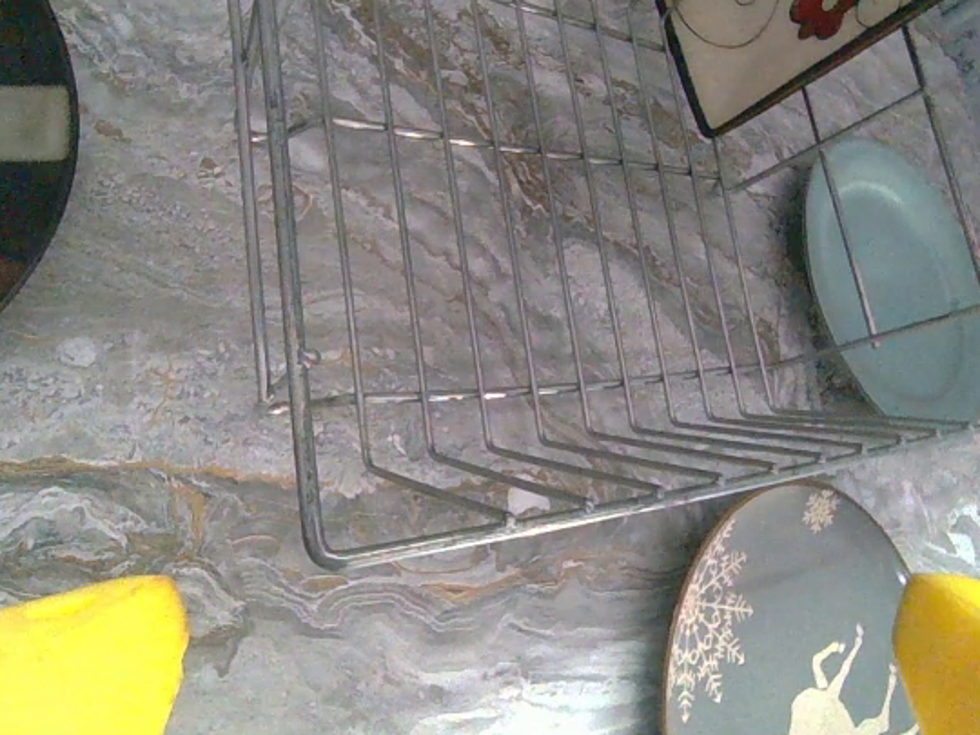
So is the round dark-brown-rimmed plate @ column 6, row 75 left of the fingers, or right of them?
left
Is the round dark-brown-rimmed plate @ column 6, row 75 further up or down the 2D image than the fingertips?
up
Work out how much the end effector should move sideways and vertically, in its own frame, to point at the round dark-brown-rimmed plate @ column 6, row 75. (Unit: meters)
left 0.169m, up 0.053m
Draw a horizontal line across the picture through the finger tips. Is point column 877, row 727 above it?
no
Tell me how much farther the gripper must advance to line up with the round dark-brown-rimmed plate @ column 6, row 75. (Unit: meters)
around 0.168m
